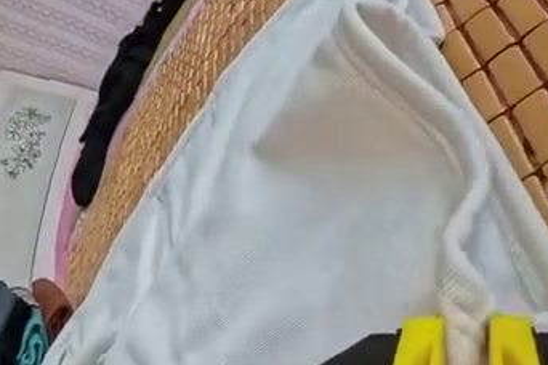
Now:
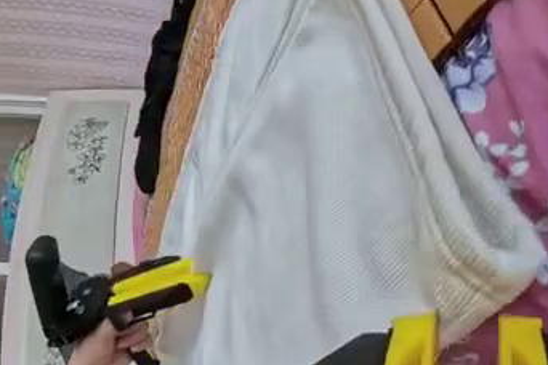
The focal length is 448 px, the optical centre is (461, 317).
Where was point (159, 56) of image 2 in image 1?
[124, 62]
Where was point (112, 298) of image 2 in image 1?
moved
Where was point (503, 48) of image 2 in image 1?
out of view
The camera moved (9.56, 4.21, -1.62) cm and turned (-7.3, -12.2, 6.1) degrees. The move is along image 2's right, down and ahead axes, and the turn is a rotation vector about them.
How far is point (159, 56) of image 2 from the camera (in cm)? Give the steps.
Same point in image 1: (124, 62)
Lens distortion: too large to triangulate
Depth ≈ 97.4 cm
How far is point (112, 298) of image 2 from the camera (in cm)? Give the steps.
Same point in image 1: it moved, so can't triangulate
Depth ≈ 35.8 cm
